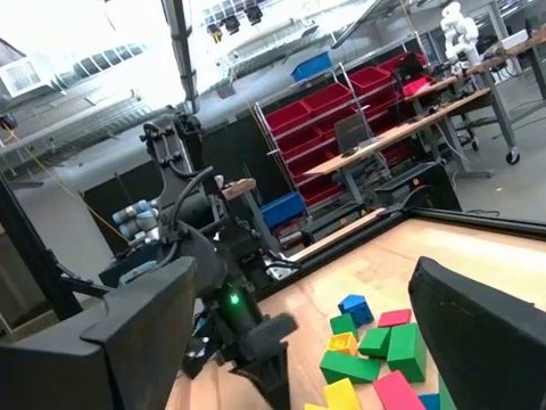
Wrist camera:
Suppose the studded green brick at (375,342) gets flicked horizontally so it leaves the picture as soon as possible. Does it go right or left?
Answer:
right
Would shoving the green block at (405,357) leftward bring it closer to the middle of the picture?
Answer:
yes
For someone behind the camera facing the same way, is the green block at (405,357) on their left-hand side?
Answer:
no
